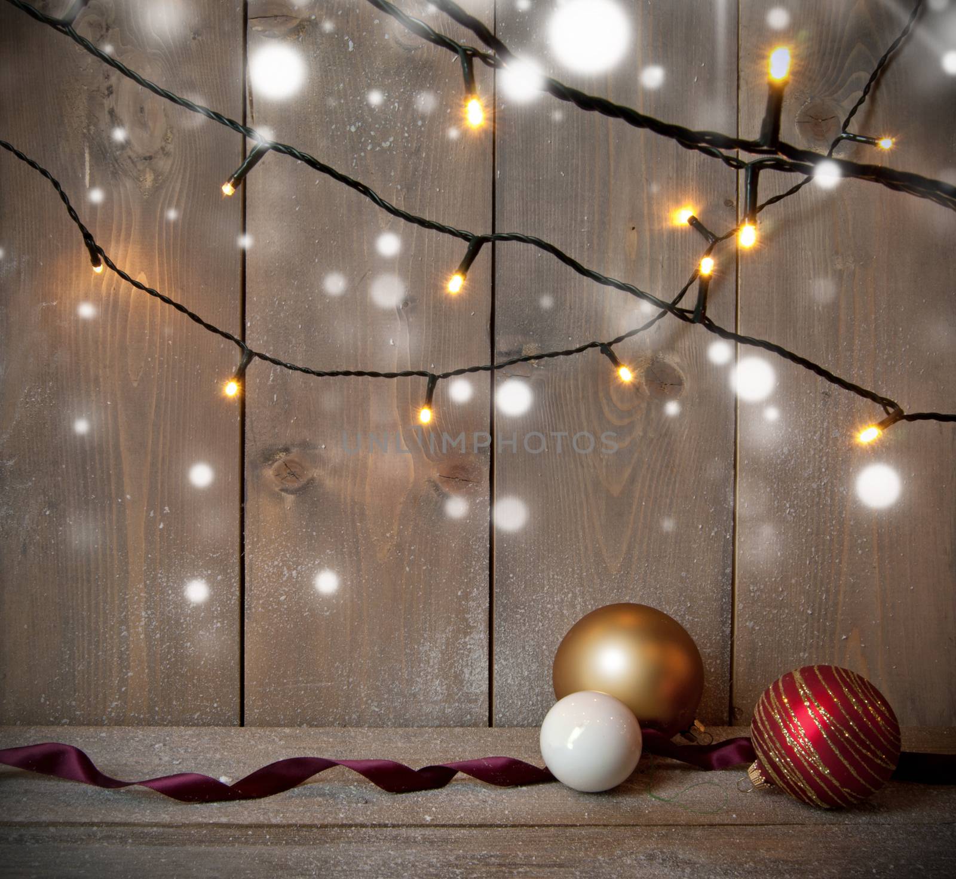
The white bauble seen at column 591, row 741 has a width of 0.042m.
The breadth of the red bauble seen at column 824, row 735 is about 0.062m.
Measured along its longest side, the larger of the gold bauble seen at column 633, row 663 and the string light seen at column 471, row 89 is the gold bauble.
